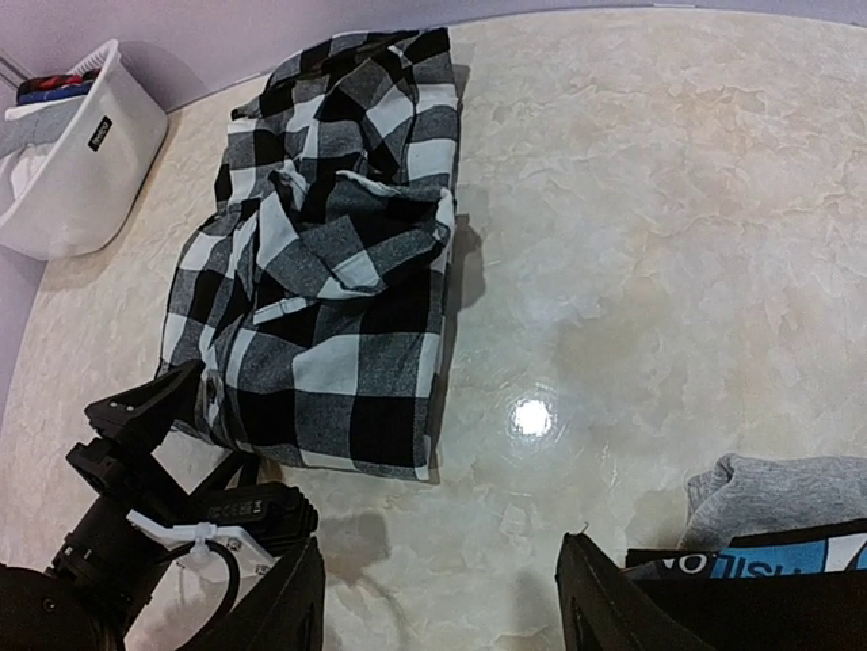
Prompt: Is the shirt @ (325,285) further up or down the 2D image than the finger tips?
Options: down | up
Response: up

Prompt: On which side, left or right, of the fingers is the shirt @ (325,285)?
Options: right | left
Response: left

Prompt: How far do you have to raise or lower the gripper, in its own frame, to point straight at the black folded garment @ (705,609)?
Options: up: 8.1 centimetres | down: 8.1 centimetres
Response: down: 8.1 centimetres

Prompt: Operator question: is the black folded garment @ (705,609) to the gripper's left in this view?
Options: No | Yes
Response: No

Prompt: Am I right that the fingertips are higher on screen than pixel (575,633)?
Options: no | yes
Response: yes

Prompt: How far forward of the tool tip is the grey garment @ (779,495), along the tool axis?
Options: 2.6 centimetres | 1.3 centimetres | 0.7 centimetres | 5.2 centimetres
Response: 5.2 centimetres

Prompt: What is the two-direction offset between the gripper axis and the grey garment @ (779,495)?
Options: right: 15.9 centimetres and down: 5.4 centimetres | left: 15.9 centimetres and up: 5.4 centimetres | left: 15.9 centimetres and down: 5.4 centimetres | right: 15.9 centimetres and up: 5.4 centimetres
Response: right: 15.9 centimetres and down: 5.4 centimetres

